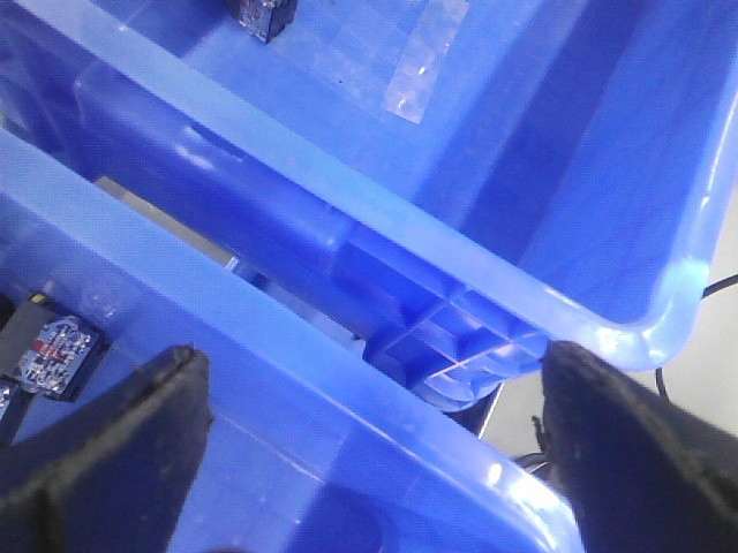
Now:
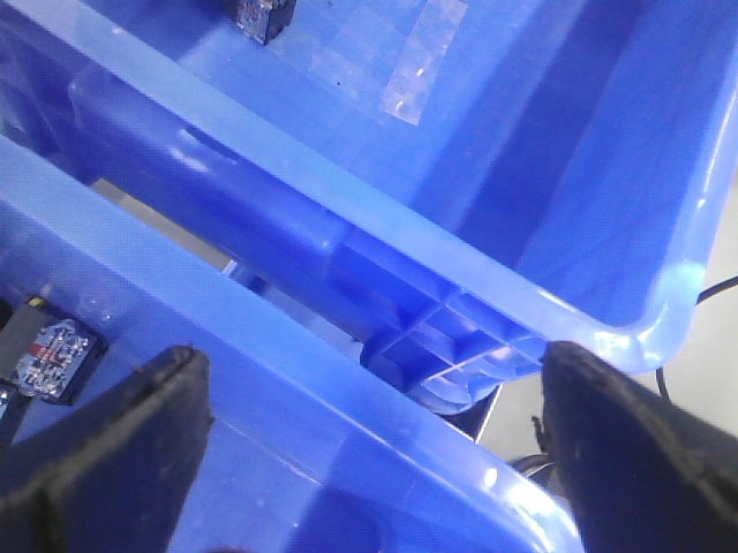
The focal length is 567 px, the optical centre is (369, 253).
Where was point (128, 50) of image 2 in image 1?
[133, 46]
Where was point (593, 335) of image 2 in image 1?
[597, 333]
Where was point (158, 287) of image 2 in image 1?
[164, 283]
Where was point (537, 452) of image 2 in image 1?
[537, 451]
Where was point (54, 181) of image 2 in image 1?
[60, 177]
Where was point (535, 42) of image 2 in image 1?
[537, 40]
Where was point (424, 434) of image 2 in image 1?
[429, 430]
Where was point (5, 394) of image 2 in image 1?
[7, 390]
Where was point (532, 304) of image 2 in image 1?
[536, 301]
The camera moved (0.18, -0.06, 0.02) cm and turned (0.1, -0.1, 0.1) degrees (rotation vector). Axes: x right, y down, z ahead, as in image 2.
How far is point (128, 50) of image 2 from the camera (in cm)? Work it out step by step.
Match in image 1: (133, 46)
Lens distortion: small
Without the rotation = (133, 46) rotated by (-0.1, 0.1, -0.1) degrees = (134, 48)
Shift in x = 134 - 128 = 6 px, too small to triangulate
Depth ≈ 18.0 cm
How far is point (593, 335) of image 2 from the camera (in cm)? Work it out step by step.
Match in image 1: (597, 333)
Lens distortion: small
Without the rotation = (597, 333) rotated by (-0.1, 0.1, -0.1) degrees = (598, 334)
Shift in x = 598 - 593 = 5 px, too small to triangulate
Depth ≈ 17.7 cm
